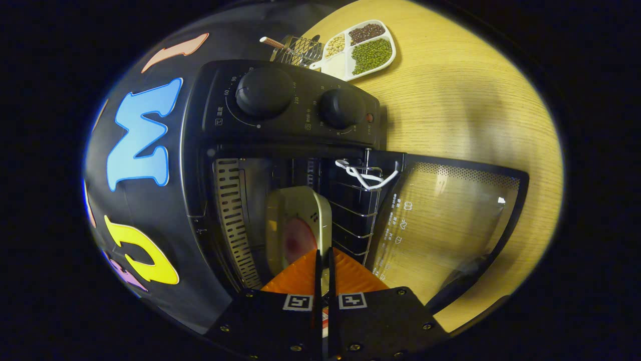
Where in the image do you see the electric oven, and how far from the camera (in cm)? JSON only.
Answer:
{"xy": [281, 151], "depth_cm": 10.7}

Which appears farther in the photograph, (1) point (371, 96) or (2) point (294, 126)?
(1) point (371, 96)

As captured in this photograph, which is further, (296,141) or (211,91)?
(296,141)

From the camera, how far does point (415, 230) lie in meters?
0.14

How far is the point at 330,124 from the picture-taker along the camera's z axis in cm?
11.6

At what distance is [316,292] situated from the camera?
7.2 centimetres

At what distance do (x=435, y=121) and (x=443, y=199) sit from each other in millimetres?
86

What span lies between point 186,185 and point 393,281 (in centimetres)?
25.0

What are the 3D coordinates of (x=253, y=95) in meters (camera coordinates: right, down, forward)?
(-0.039, -0.058, 0.073)

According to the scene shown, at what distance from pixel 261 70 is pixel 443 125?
160mm

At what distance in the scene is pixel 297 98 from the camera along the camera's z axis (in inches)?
3.82

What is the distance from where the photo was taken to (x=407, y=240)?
15.2 cm

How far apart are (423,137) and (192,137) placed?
0.19m

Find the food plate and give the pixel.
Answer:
(297, 225)

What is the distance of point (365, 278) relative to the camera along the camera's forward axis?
0.276 ft

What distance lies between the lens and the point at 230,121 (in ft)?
0.26

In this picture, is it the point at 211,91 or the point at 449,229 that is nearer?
the point at 211,91

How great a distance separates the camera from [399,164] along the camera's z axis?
0.12m

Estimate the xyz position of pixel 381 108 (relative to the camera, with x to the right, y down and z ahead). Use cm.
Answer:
(7.3, -10.5, 16.5)
